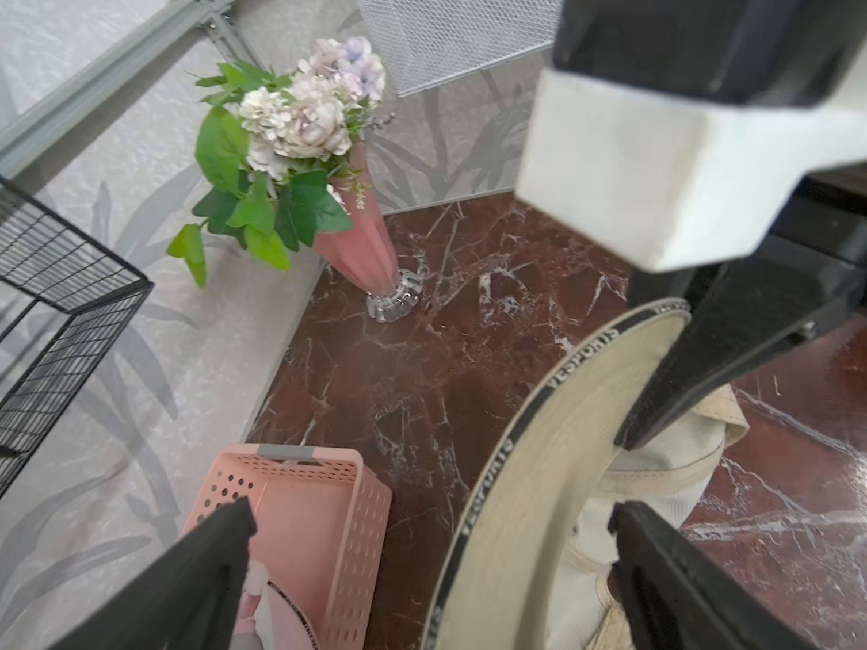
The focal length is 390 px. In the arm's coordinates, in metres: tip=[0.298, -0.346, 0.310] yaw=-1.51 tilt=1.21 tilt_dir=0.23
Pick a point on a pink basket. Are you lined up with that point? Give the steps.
Pink basket: pixel (319, 497)
Spot straight below the gripper: (585, 614)
Gap right in the picture: about -0.273 m
Gap up in the picture: about 0.110 m
Picture right, in the arm's axes = (cos(yaw), sin(yaw)) = (cos(-1.51), sin(-1.51)) = (0.061, -0.998)
Picture up, in the arm's axes = (-sin(yaw), cos(yaw)) = (0.998, 0.061)
Move = gap right * picture right + gap up * picture up = -0.273 * (0.061, -0.998) + 0.110 * (0.998, 0.061) = (0.093, 0.279) m
New position = tip + move = (0.298, -0.346) + (0.093, 0.279) = (0.391, -0.067) m
Length of the move = sqrt(0.093^2 + 0.279^2) = 0.294 m
Lined up (within 0.02 m)? 0.294 >= 0.02, so no
